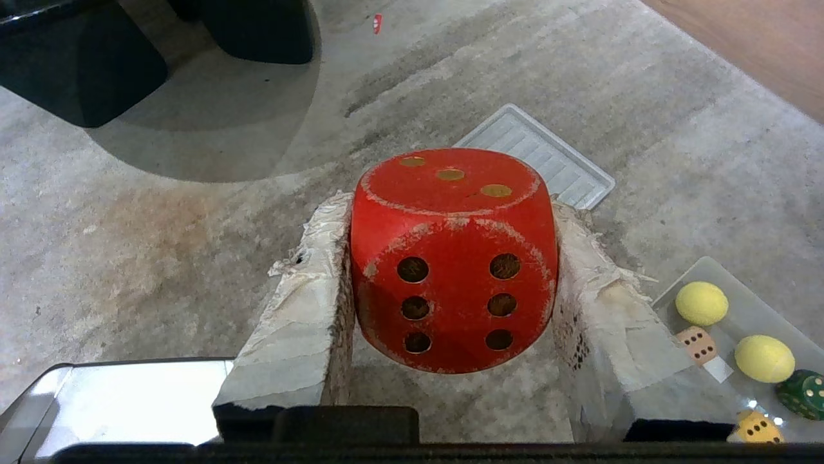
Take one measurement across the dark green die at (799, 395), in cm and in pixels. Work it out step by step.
Real size ~ 6.0 cm
Edges: (799, 369), (799, 415)
Apparent size = 415 - 369 = 46 px
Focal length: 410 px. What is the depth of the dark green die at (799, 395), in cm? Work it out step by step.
Depth = focal length * real size / apparent size = 410 * 6.0 / 46 = 53.5 cm
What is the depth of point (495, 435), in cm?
59.8
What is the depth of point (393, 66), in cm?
91.1
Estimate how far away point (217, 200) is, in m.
0.814
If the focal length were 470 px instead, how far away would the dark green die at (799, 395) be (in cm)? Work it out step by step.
Depth = focal length * real size / apparent size = 470 * 6.0 / 46 = 61.3 cm
